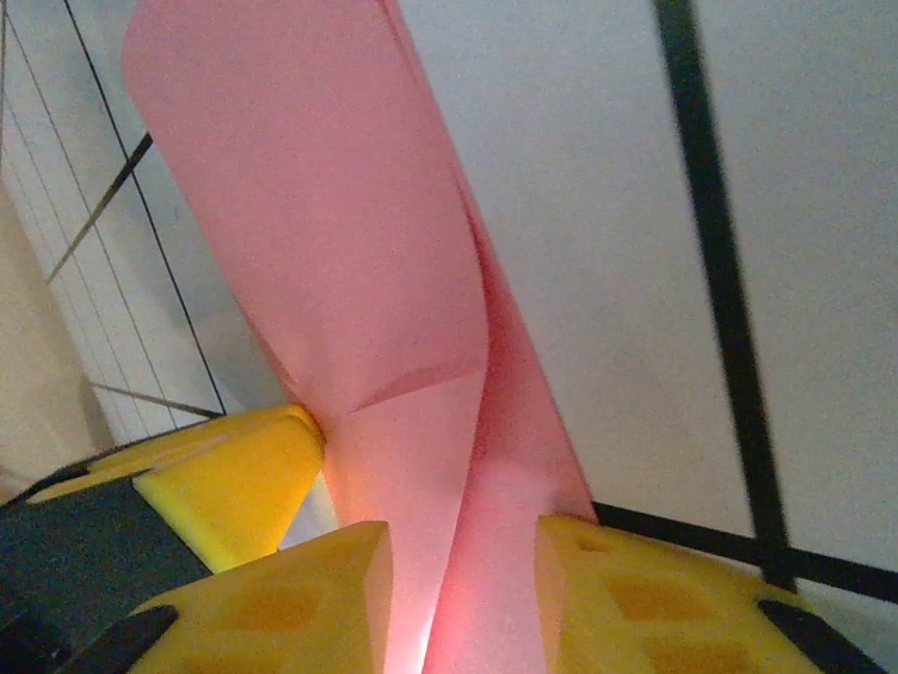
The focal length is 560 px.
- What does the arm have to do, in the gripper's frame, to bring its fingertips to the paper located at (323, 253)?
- left: 2.9 centimetres, up: 3.7 centimetres and forward: 4.7 centimetres
